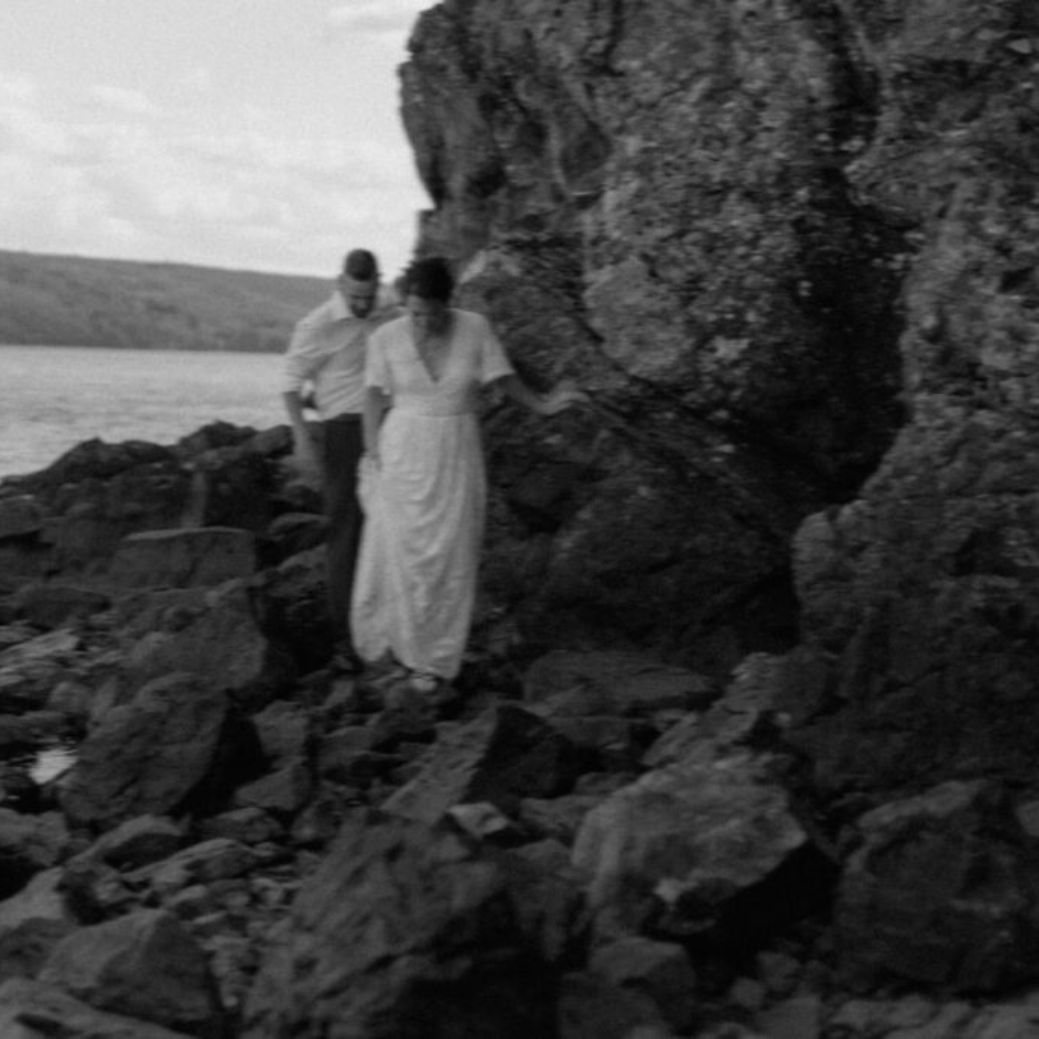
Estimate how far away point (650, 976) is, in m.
7.016
